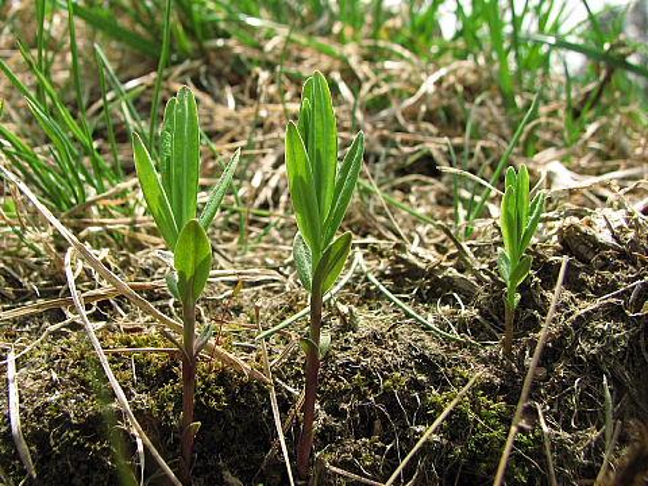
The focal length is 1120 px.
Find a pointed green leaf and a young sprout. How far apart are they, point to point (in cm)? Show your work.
Pointed green leaf: pixel (323, 142), depth: about 25.8 cm
Young sprout: pixel (319, 222), depth: about 25.6 cm
Difference in the image plane: about 1.8 cm
Depth difference = 25.8 - 25.6 = 0.2 cm
Distance = sqrt(difference in the image plane^2 + depth difference^2) = sqrt(1.8^2 + 0.2^2) = 1.8 cm
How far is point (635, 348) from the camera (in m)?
0.295
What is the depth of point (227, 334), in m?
0.300
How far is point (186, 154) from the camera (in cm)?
26.1
